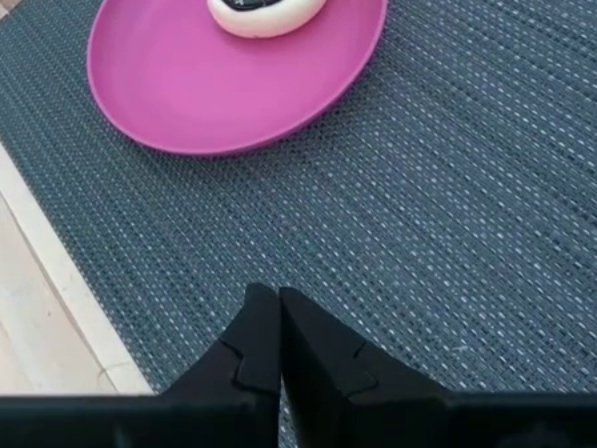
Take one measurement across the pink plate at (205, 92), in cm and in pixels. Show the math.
Actual size ≈ 17.5 cm
Edge pixels: (88, 70), (359, 70)
Size in pixels = 359 - 88 = 271 px
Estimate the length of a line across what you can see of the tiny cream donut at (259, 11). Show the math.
Actual size ≈ 6.6 cm
Edge pixels: (211, 12), (317, 12)
Size in pixels = 317 - 211 = 106 px
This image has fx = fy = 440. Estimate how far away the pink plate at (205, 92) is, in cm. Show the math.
Depth = focal length × actual size / size in pixels = 440 × 17.5 / 271 = 28.4 cm
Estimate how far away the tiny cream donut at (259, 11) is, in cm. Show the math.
Depth = focal length × actual size / size in pixels = 440 × 6.6 / 106 = 27.4 cm
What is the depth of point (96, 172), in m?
0.29
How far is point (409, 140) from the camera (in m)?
0.24
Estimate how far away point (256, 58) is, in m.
0.28
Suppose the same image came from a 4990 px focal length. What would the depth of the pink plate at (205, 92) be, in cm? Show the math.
Depth = focal length × actual size / size in pixels = 4990 × 17.5 / 271 = 322.2 cm
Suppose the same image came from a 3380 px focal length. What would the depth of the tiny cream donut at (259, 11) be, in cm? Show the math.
Depth = focal length × actual size / size in pixels = 3380 × 6.6 / 106 = 210.5 cm
